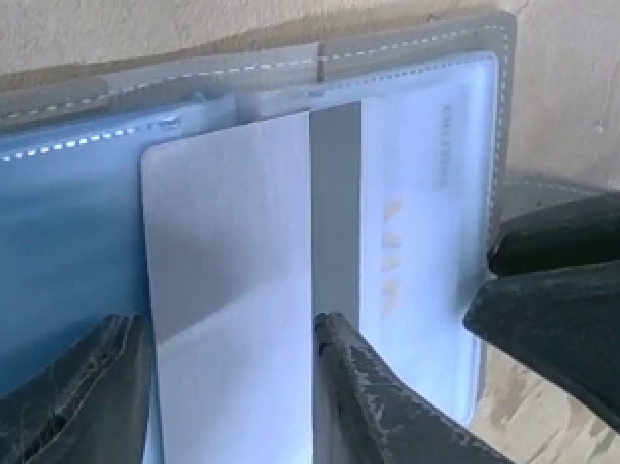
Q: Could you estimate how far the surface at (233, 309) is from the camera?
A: 17 cm
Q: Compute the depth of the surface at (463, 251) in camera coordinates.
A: 21 cm
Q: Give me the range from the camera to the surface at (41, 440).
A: 9 cm
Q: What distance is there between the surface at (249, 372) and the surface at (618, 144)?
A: 14 cm
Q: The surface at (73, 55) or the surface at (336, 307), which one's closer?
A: the surface at (73, 55)
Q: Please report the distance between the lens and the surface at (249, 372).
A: 17 cm
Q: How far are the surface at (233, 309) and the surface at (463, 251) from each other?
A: 7 cm
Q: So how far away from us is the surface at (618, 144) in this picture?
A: 25 cm
